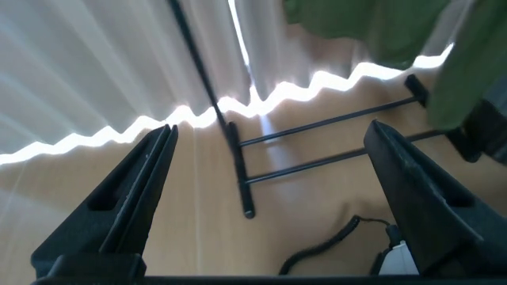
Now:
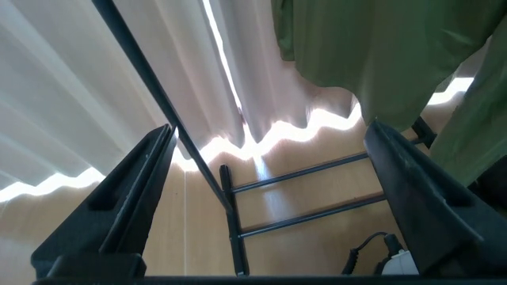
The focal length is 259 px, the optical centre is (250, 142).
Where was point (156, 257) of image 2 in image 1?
[170, 203]
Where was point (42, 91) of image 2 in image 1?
[65, 44]
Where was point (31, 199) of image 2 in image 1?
[49, 158]
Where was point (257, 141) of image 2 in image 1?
[263, 99]
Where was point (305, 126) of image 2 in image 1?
[307, 86]
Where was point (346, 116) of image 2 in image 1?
[346, 77]
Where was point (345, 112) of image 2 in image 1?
[346, 72]
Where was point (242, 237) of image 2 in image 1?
[248, 183]
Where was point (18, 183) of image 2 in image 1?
[37, 142]
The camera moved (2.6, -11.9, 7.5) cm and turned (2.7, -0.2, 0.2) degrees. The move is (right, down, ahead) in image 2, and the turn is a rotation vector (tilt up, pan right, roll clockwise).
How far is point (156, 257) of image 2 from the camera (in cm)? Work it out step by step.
Same point in image 1: (170, 203)
Lens distortion: small
Without the rotation = (170, 203) rotated by (-2.7, 0.2, -0.2) degrees = (170, 216)
Parallax in y = 216 − 257 = -41 px
Pixels from centre = 216 − 142 = 74 px
Depth = (focal length × move down − pixels from centre × move ahead) ÷ parallax = (259 × (-11.9) − 74 × 7.5) ÷ (-41) = (-3082.1 − 555) ÷ (-41) = -3637.1 ÷ (-41) = 88.7 cm
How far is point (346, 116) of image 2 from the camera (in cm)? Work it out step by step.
Same point in image 1: (346, 77)
Lens distortion: small
Without the rotation = (346, 77) rotated by (-2.7, 0.2, -0.2) degrees = (346, 89)
Parallax in y = 89 − 116 = -27 px
Pixels from centre = 89 − 142 = -53 px
Depth = (focal length × move down − pixels from centre × move ahead) ÷ parallax = (259 × (-11.9) − (-53) × 7.5) ÷ (-27) = (-3082.1 − (-397.5)) ÷ (-27) = -2684.6 ÷ (-27) = 99.4 cm
